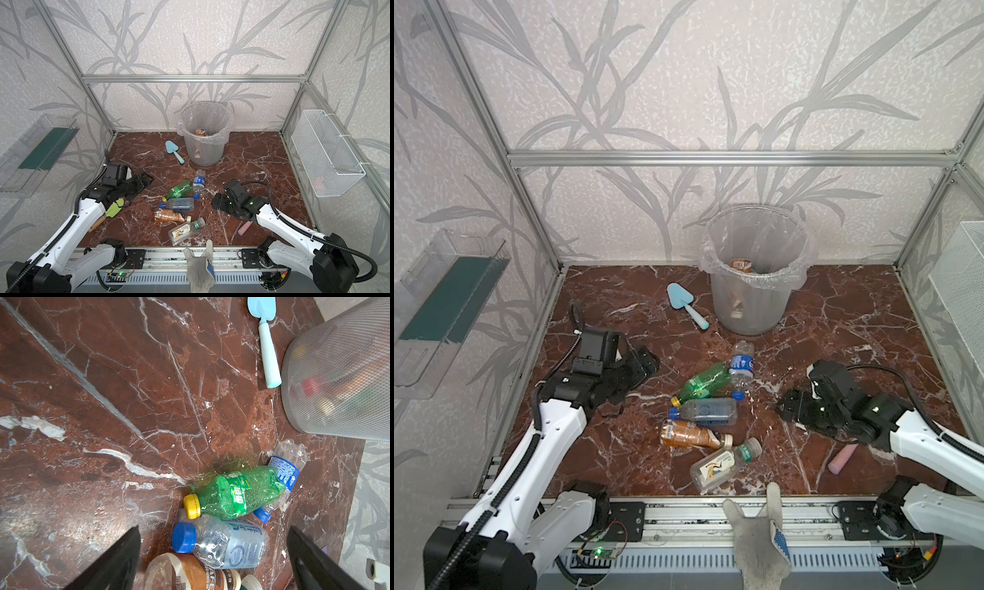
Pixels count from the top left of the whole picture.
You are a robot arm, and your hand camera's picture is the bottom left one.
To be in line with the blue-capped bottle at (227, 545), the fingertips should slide 2.2 centimetres to the right.
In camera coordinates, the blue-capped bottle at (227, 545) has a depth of 22.3 centimetres.
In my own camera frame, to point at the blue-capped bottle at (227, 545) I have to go down.
